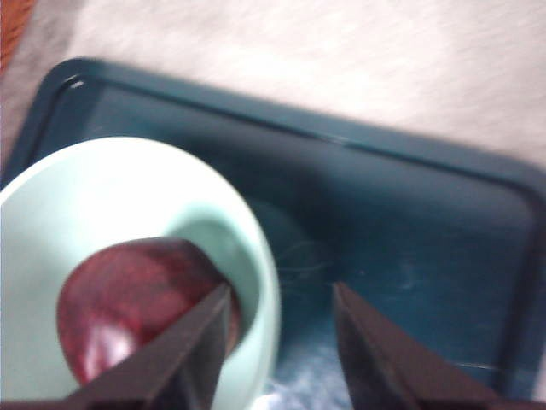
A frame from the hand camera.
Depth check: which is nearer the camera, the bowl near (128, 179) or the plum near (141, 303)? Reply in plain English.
The plum is closest.

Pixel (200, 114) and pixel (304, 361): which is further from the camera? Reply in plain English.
Pixel (200, 114).

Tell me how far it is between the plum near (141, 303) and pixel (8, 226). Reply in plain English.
Straight line: 70 mm.

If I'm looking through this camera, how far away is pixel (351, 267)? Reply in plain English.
The depth is 166 mm.

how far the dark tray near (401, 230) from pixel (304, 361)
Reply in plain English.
roughly 69 mm

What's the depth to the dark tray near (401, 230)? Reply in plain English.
It's about 164 mm away.

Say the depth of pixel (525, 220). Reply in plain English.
That's 154 mm.

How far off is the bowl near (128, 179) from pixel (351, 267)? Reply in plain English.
Approximately 102 mm.

